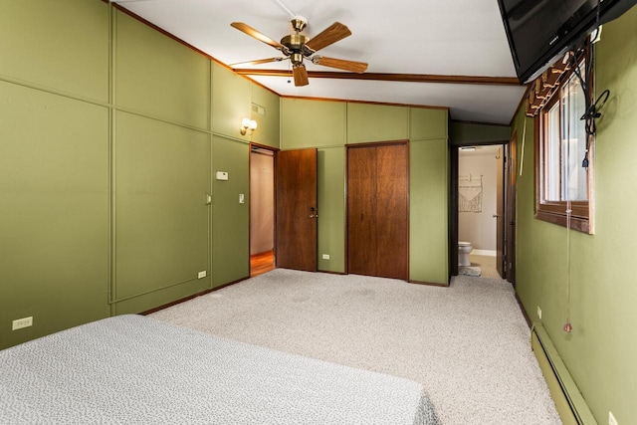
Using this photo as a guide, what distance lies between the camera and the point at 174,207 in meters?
3.65

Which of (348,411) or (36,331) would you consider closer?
(348,411)

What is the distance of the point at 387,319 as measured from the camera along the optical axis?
3213 millimetres

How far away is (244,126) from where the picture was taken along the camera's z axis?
179 inches

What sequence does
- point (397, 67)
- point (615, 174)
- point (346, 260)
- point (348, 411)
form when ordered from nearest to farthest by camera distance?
point (348, 411) → point (615, 174) → point (397, 67) → point (346, 260)

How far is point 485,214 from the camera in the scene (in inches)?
290

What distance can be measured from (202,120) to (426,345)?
3.52 metres

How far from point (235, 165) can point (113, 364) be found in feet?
11.7

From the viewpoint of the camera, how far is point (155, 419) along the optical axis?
3.01 ft

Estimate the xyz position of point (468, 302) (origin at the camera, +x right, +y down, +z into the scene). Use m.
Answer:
(1.78, 1.06, 3.79)

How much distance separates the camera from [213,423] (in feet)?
2.94

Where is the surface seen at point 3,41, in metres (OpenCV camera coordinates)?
(-2.28, -1.24, 2.30)

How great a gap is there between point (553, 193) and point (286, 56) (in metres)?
2.65

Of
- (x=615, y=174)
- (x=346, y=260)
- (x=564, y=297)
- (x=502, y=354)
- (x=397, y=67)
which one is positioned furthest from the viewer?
(x=346, y=260)

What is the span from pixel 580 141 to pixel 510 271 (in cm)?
322

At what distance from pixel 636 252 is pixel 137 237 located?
12.0ft

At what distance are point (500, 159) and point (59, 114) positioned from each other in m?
5.77

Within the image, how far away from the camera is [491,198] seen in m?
7.27

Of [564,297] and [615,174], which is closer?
[615,174]

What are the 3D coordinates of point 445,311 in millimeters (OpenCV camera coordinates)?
(1388, 1077, 3484)

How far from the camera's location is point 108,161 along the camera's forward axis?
299cm

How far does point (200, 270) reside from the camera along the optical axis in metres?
4.00
